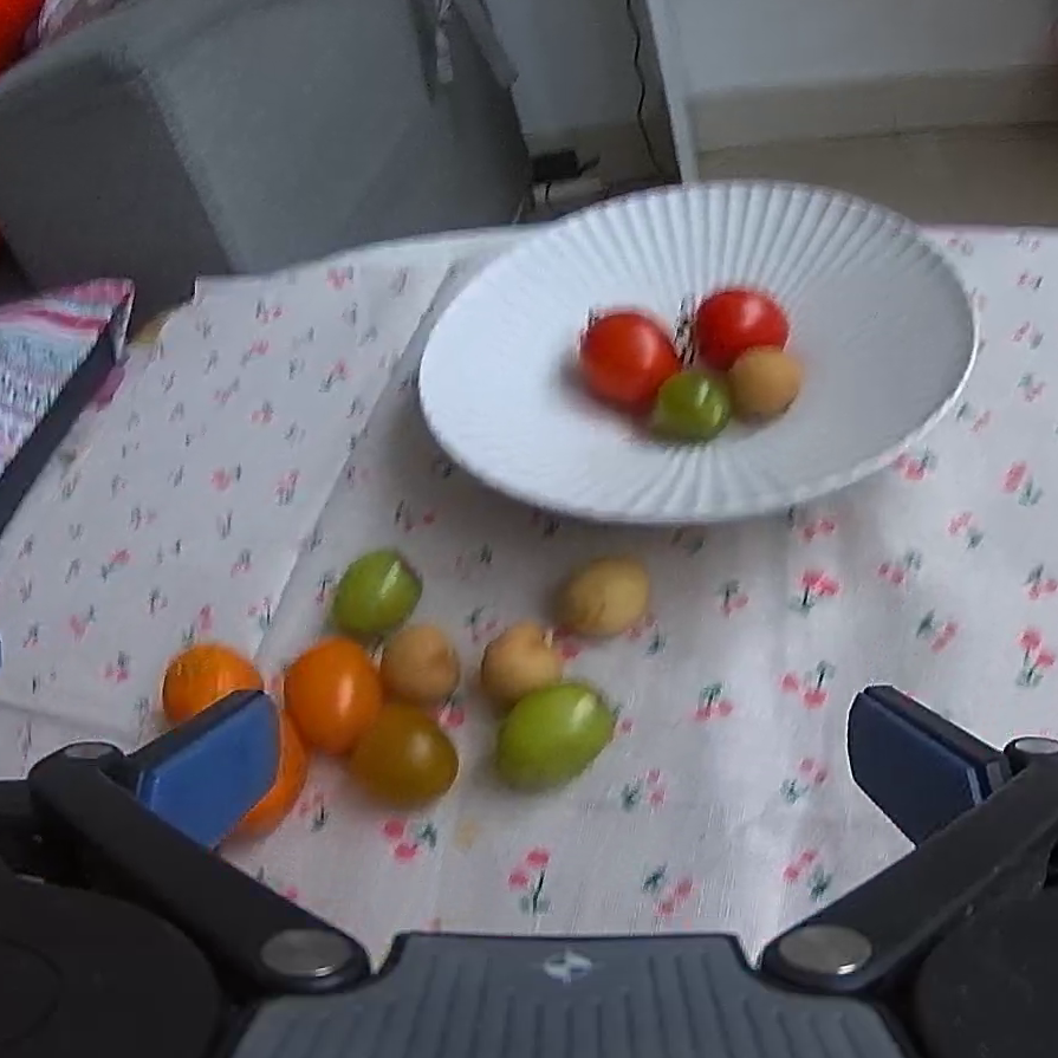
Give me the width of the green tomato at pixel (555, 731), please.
0.036 m.
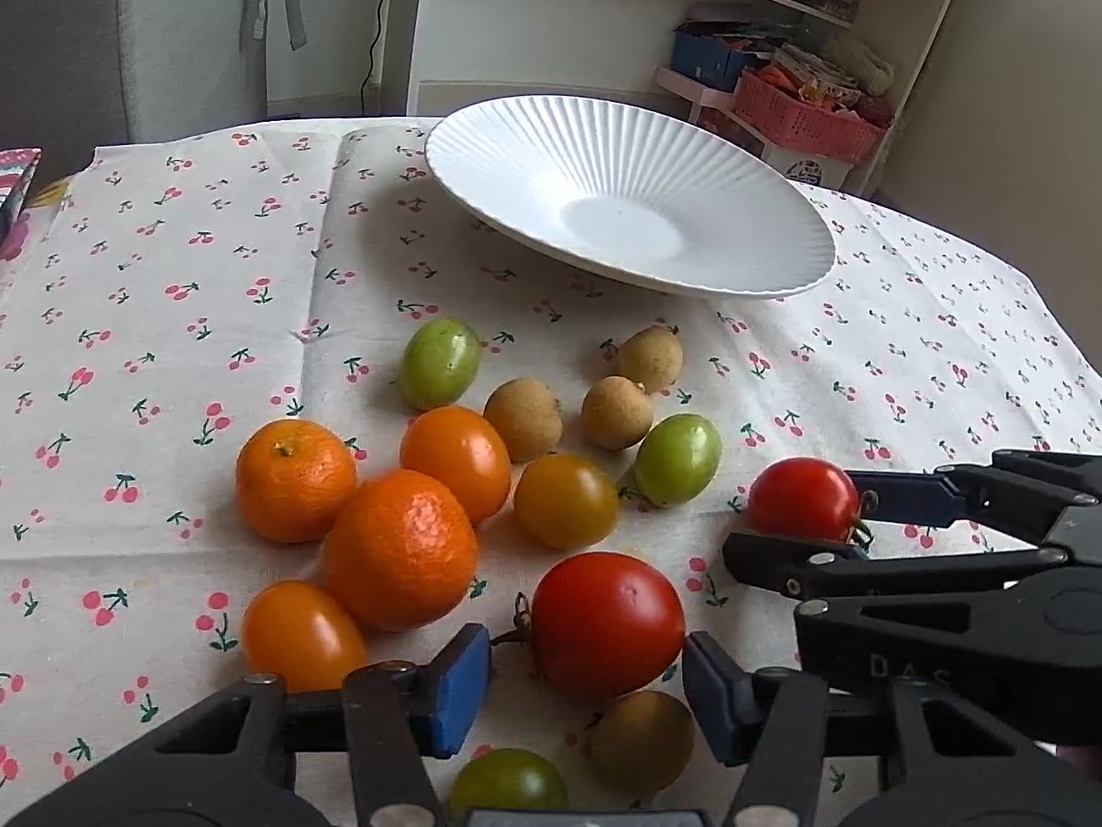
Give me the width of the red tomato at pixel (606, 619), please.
0.038 m.
